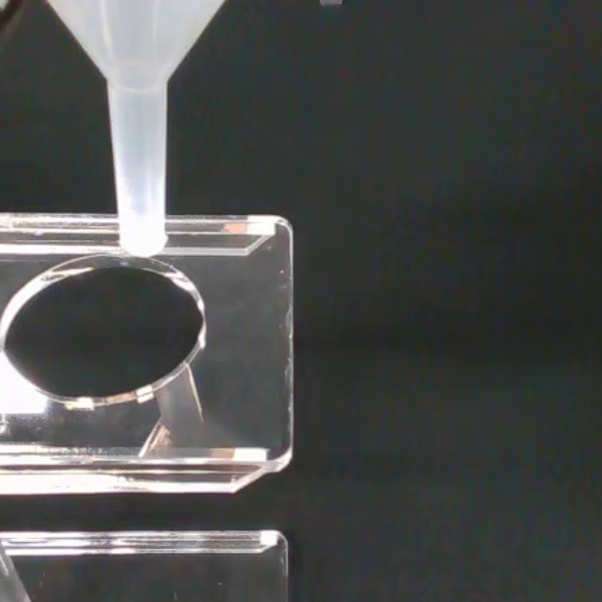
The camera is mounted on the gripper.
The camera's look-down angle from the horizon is 45°.
